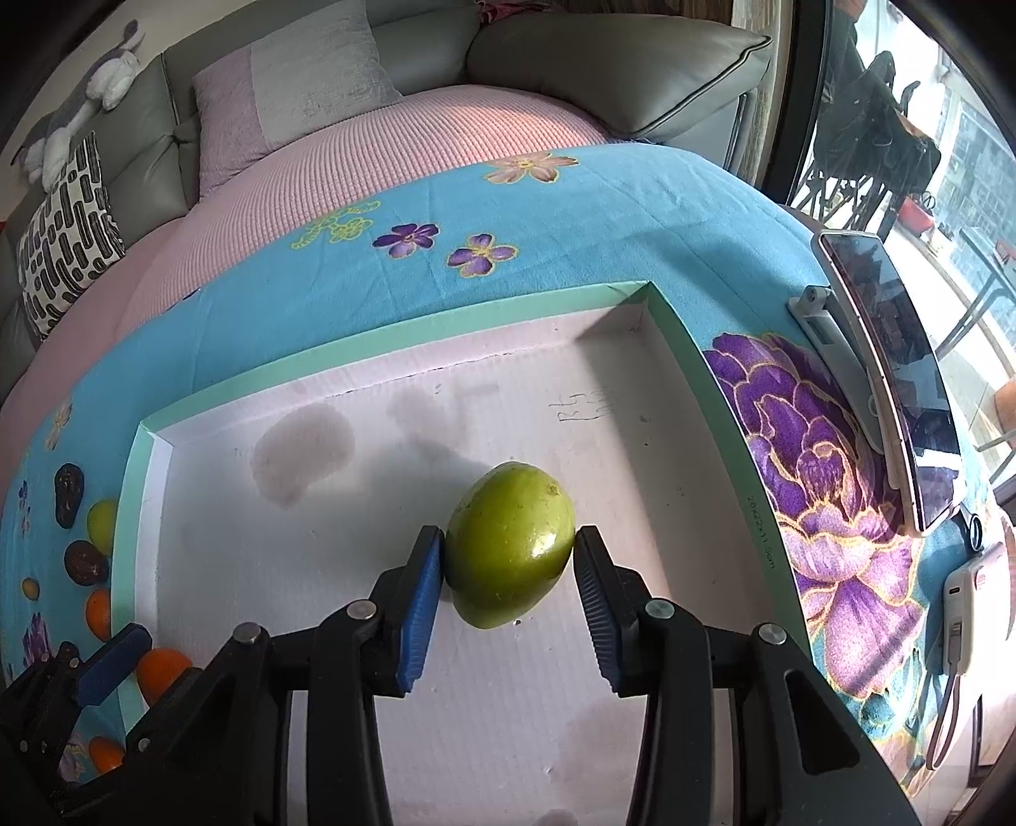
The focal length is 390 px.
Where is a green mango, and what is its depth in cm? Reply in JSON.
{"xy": [509, 534], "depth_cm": 10.2}
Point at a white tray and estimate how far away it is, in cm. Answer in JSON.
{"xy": [270, 506], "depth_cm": 15.6}
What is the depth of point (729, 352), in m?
0.17
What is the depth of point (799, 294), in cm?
18.7
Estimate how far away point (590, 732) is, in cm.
10.5
